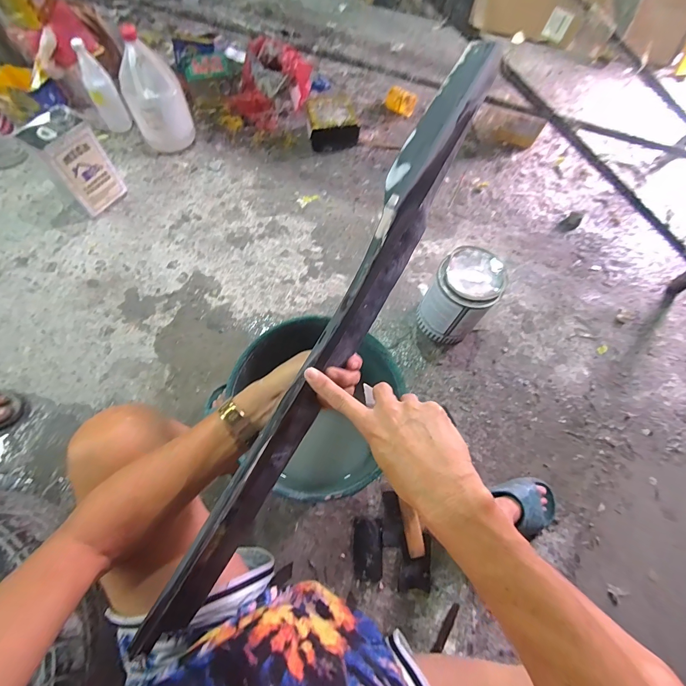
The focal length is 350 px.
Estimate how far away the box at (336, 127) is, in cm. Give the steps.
Edge pixels: (333, 94), (333, 151)
Physical span ≈ 20.7 cm
Apparent span = 151 − 94 = 57 px
Depth = focal length × physical span / apparent span = 350 × 20.7 / 57 = 127.1 cm
